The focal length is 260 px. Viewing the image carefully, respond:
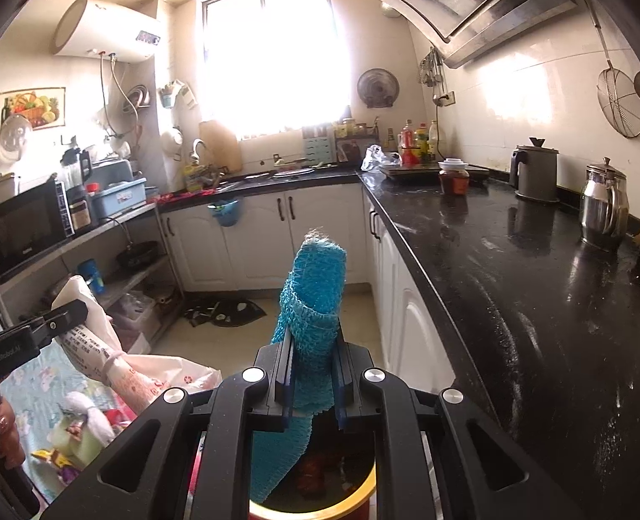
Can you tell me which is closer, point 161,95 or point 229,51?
point 161,95

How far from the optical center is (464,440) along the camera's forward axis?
0.145 ft

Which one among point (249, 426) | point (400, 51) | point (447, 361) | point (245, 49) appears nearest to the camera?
point (249, 426)

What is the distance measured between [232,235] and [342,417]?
1496mm

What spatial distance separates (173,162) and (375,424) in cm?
212.8

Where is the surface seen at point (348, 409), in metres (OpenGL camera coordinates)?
(0.008, -0.043, -0.065)

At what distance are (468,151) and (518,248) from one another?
1096mm

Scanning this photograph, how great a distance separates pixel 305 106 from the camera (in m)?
1.671

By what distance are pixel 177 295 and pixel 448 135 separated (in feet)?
6.601

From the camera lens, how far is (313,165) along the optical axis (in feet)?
5.524

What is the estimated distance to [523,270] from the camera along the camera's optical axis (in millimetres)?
220

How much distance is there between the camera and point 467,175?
22.39 inches

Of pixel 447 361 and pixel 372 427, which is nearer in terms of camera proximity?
pixel 372 427

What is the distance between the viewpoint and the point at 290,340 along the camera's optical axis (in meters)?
0.098

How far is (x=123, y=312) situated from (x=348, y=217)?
1.346 metres

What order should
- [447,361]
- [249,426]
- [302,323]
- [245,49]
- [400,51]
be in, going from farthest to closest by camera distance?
[245,49], [400,51], [447,361], [302,323], [249,426]

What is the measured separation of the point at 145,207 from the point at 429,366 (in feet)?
5.261

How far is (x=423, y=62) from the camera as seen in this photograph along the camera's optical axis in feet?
4.109

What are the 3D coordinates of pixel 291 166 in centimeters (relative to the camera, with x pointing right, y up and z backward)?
(-18.4, 61.4, -161.8)

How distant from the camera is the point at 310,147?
170.7 cm

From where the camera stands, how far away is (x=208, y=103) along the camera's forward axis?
1.670 meters

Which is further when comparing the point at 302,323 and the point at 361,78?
the point at 361,78

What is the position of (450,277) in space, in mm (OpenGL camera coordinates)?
(132, -17, -235)
